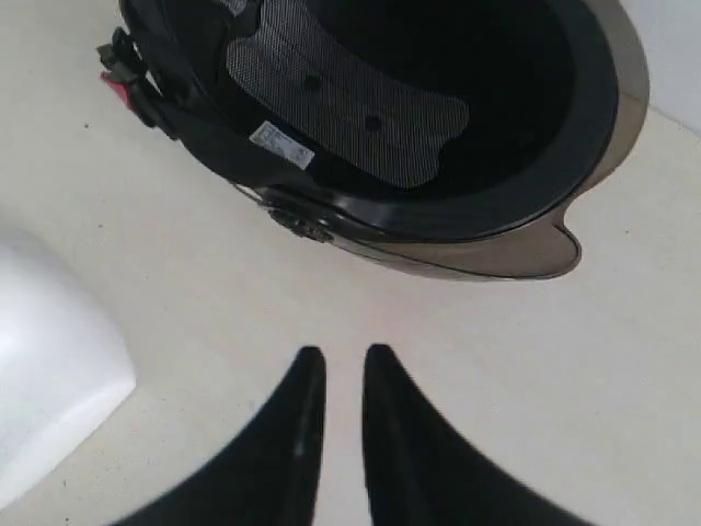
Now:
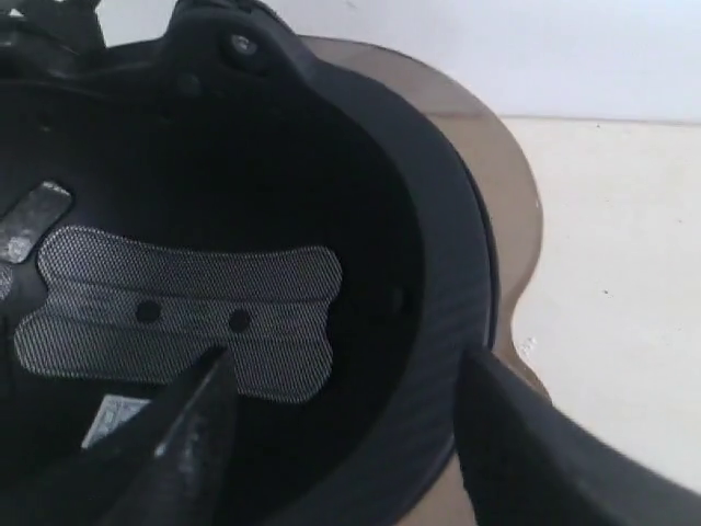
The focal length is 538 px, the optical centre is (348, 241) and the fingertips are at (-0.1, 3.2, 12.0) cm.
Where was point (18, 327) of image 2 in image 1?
[232, 41]
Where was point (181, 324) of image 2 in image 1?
[331, 104]
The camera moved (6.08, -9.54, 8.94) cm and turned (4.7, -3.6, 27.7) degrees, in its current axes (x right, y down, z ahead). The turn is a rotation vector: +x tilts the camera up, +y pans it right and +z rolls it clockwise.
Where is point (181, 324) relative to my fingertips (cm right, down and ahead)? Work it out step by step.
Same point in image 1: (331, 104)
Lens distortion: small
Corrected for the turn = (331, 104) rotated by (-4.7, 3.6, -27.7) degrees = (313, 164)
Shift in y = 164 - 324 = -160 px
Pixels from centre = 164 - 241 = -77 px
Depth = (focal length · move down - pixels from centre · move ahead) / shift = (538 · (-9.54) - (-77) · 8.94) / (-160) = (-5132.52 - (-688.38)) / (-160) = -4444.14 / (-160) = 27.8 cm
Right of the camera = (x - centre x) · depth / focal length = (181 - 348) · 27.8 / 538 = -8.6 cm
Down from the camera = (y - centre y) · depth / focal length = (324 - 241) · 27.8 / 538 = 4.3 cm
Offset = (right, down, depth) - fingertips = (-8.6, 4.3, 27.8) - (-0.1, 3.2, 12.0) = (-8.5, 1.1, 15.8) cm
Is that point where the fingertips would close? no
